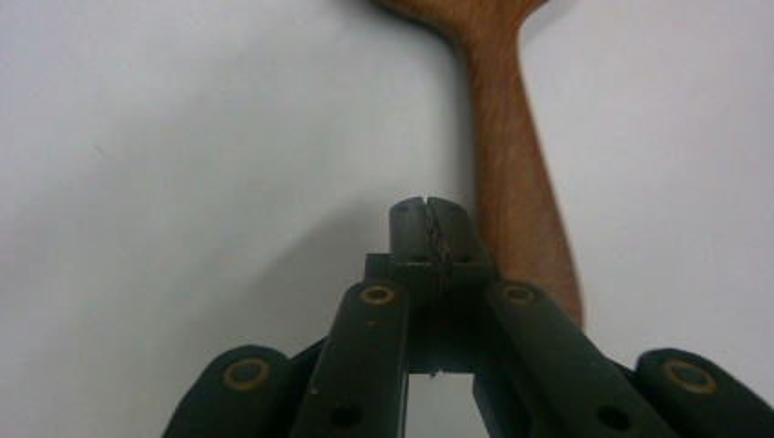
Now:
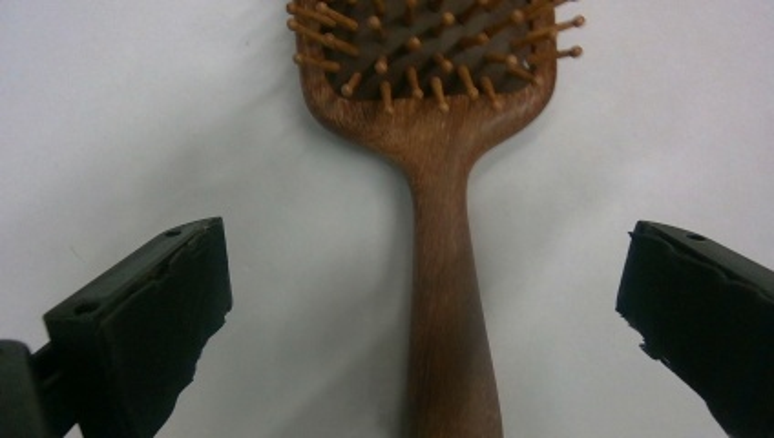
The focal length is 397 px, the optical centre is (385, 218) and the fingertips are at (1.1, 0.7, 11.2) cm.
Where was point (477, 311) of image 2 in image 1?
[543, 165]
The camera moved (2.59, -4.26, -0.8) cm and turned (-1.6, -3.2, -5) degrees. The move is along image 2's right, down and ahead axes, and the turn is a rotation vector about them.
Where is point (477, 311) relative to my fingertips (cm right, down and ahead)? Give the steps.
In image 1: (543, 165)
Lens distortion: small
With the camera's turn undone = (543, 165) rotated by (1.6, 3.2, 5) degrees = (575, 168)
Disparity in y = 168 - 311 = -143 px
Pixels from centre = 168 - 218 = -50 px
Depth = (focal length * move down - pixels from centre * move ahead) / disparity = (397 * (-4.26) - (-50) * (-0.8)) / (-143) = (-1691.22 - 40) / (-143) = -1731.22 / (-143) = 12.1 cm
Right of the camera = (x - centre x) * depth / focal length = (477 - 385) * 12.1 / 397 = 2.8 cm
Down from the camera = (y - centre y) * depth / focal length = (311 - 218) * 12.1 / 397 = 2.8 cm
Offset = (right, down, depth) - fingertips = (2.8, 2.8, 12.1) - (1.1, 0.7, 11.2) = (1.7, 2.1, 0.9) cm
Is that point where the fingertips would close? no
